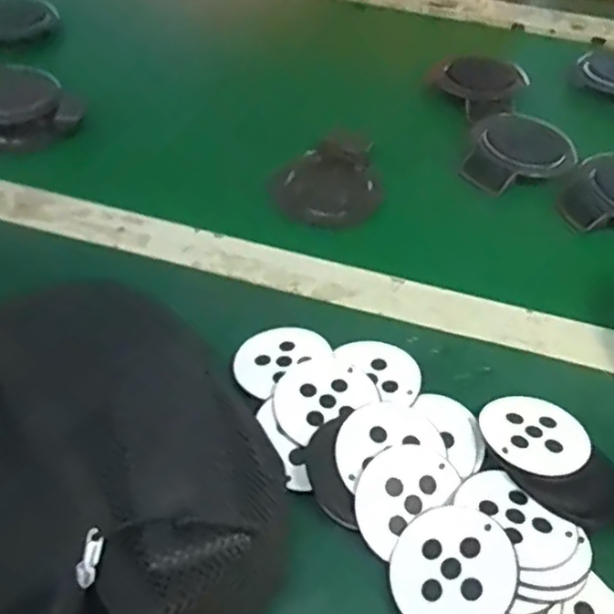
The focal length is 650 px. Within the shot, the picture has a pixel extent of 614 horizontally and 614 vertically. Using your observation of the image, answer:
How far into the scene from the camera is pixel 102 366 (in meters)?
0.34

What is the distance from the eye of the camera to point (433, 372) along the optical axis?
0.41 metres

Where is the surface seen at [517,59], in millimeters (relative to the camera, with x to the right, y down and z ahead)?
(239, -280, 726)

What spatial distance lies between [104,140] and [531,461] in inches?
20.60

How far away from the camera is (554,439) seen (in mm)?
367

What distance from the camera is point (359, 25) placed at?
0.73 metres

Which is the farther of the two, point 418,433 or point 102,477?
point 418,433

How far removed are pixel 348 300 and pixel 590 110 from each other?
424mm

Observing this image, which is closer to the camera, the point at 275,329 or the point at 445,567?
the point at 445,567

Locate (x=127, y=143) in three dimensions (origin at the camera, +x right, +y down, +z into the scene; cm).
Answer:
(-18.9, -17.2, 68.3)

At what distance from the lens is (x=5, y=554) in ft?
0.93

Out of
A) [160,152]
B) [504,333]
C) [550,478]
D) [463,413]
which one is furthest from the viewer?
[160,152]

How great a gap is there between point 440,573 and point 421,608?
0.061 ft

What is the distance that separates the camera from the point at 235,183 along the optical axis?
2.489 ft

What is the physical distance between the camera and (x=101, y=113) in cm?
66.2

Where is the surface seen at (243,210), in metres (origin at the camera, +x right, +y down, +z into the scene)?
(-0.075, -0.113, 0.759)

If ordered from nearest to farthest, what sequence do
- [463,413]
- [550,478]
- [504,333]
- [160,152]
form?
[550,478] → [463,413] → [504,333] → [160,152]

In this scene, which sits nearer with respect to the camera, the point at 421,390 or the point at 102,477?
the point at 102,477

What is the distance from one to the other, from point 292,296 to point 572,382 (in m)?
0.19

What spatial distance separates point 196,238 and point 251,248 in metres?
0.04

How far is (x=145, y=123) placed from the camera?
0.69 meters

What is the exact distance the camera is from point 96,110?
66.0cm

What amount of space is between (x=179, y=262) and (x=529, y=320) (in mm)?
250
